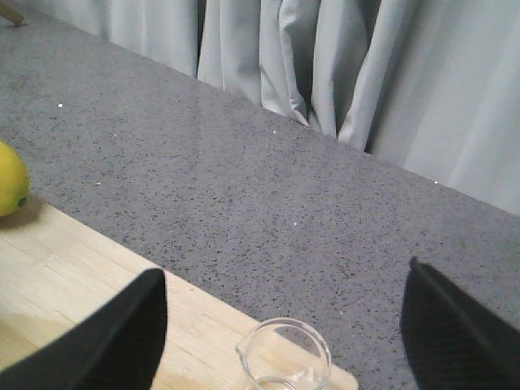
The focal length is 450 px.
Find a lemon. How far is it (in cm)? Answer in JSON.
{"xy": [8, 172], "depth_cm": 35.1}
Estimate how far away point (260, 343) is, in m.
0.315
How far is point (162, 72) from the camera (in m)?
0.695
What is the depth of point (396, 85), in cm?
56.1
